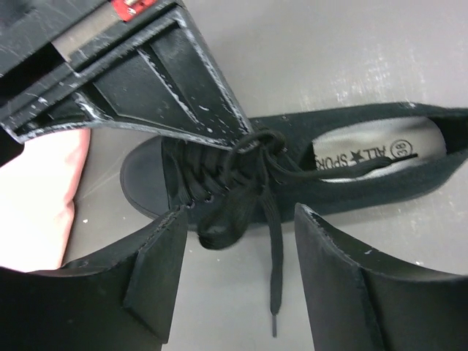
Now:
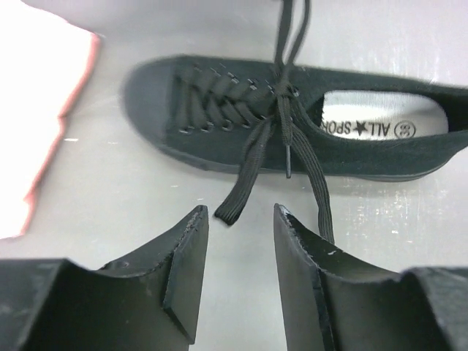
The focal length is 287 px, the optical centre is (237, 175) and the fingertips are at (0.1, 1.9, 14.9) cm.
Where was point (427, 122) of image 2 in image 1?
[421, 136]
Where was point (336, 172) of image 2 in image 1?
[344, 209]
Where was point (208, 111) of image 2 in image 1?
[206, 183]
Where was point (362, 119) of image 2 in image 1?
[356, 149]
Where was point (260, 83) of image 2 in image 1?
[247, 147]
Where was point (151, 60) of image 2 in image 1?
[140, 143]
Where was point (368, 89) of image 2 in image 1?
[353, 123]
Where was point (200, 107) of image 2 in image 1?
[197, 181]
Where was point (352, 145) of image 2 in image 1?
[352, 186]
